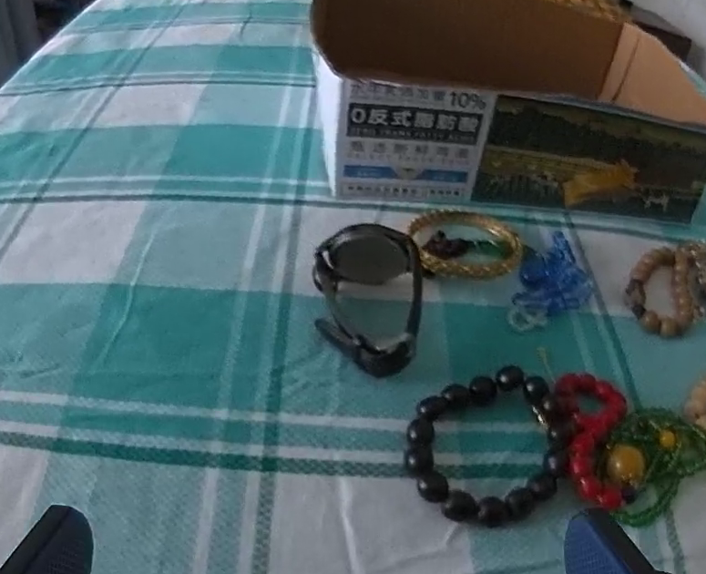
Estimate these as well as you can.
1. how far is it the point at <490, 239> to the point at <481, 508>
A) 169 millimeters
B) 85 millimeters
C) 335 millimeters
A) 169 millimeters
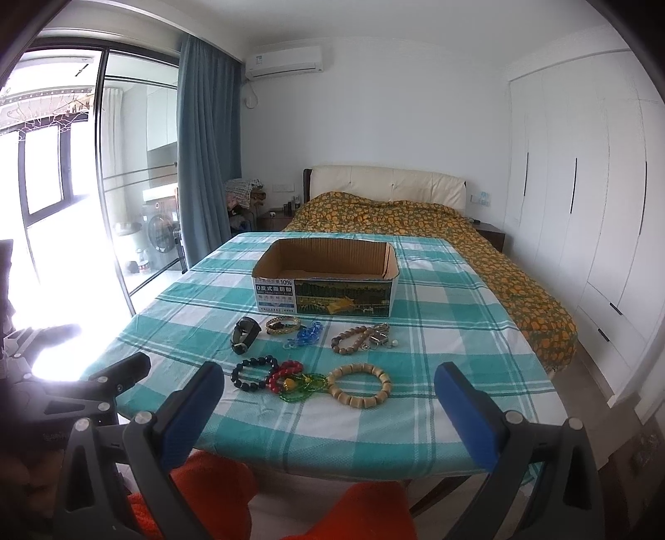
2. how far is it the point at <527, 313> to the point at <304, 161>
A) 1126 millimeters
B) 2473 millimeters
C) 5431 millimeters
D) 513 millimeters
B) 2473 millimeters
